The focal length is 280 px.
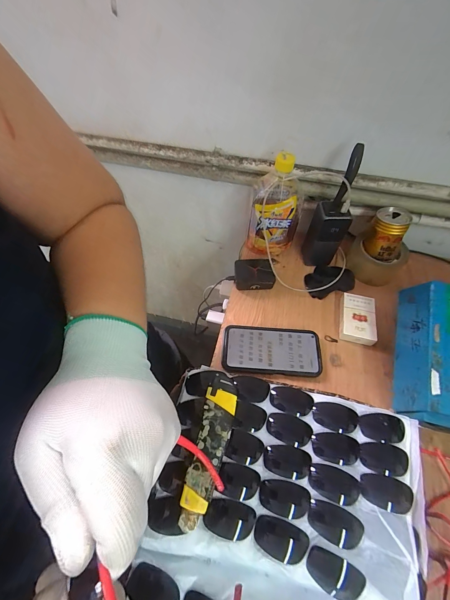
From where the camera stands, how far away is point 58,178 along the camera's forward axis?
0.232 metres

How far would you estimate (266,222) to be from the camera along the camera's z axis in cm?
51.2

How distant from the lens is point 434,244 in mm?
615

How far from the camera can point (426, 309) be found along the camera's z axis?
38.2 cm

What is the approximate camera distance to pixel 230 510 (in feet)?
1.056

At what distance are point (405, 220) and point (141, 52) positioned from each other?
0.524 m

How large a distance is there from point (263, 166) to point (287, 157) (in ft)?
0.292

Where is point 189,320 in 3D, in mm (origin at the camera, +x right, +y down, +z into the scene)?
(-155, 87, 1194)

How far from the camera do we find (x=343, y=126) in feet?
1.601

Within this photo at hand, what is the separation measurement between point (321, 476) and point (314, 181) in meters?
0.488

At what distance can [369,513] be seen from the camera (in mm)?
299

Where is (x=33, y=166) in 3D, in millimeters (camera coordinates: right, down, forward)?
(-146, -102, 210)

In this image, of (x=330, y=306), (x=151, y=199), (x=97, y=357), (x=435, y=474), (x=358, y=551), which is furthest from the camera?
(x=151, y=199)

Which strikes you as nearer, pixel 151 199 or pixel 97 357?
pixel 97 357

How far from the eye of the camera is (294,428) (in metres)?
0.369

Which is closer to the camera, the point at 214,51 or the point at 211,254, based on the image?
the point at 214,51

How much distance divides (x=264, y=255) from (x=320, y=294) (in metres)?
0.142

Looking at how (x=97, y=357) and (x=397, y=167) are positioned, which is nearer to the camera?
(x=97, y=357)

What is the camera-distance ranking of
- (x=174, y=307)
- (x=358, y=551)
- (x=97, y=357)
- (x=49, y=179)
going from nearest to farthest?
(x=97, y=357)
(x=49, y=179)
(x=358, y=551)
(x=174, y=307)

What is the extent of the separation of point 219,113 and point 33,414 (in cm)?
54.9

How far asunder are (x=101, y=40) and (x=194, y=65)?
0.495 ft

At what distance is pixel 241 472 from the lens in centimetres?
33.6

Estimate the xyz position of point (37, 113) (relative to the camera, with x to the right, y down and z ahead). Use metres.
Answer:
(-0.143, -0.142, 0.210)
